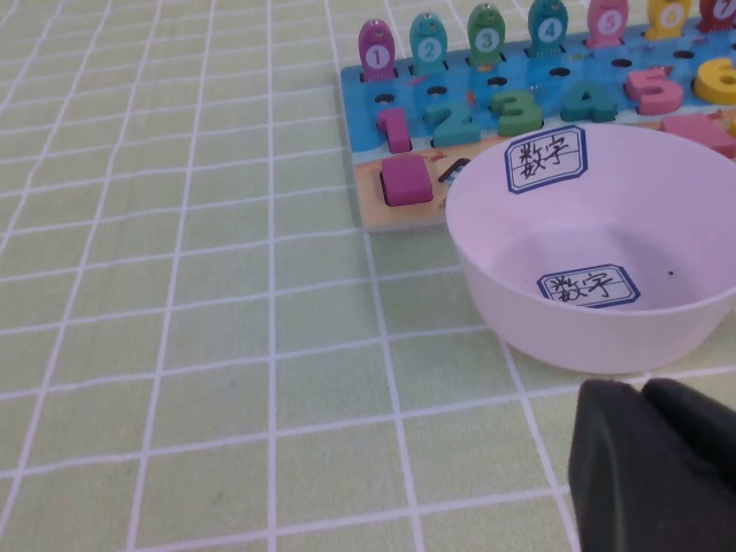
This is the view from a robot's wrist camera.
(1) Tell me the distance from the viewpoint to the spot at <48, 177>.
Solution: Approx. 52.1 cm.
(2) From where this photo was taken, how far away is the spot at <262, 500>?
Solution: Approx. 29.6 cm.
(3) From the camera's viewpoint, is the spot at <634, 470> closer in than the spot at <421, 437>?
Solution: Yep.
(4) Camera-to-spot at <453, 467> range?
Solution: Approx. 29.6 cm.
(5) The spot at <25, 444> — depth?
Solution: Approx. 33.4 cm.
